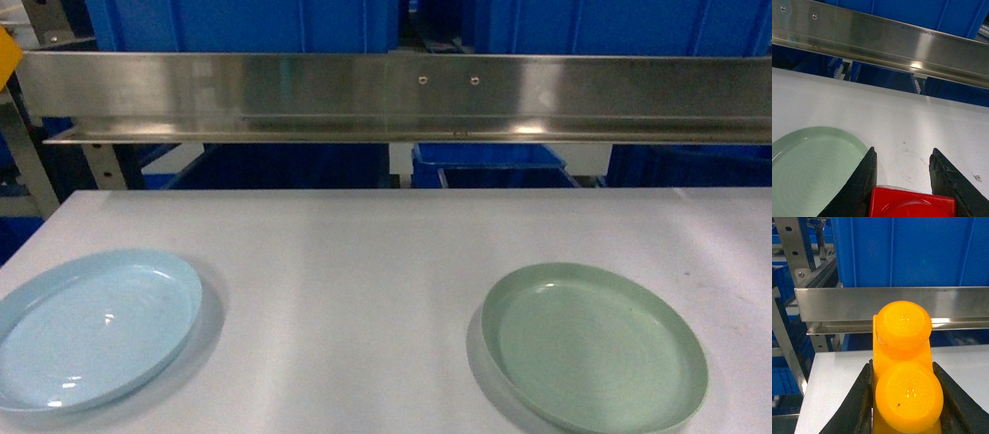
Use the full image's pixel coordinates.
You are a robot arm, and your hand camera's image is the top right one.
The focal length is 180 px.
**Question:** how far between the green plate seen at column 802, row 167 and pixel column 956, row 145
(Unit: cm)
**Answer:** Roughly 30.9 cm.

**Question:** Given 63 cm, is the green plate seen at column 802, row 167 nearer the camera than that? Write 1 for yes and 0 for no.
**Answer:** 1

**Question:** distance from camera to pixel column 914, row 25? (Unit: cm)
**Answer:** Roughly 35.7 cm.

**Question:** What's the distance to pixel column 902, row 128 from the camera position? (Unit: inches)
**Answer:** About 15.5 in.

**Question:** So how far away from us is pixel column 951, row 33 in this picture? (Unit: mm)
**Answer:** It's 367 mm away.

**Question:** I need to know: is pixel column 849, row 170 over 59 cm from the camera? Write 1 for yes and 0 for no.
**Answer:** 0

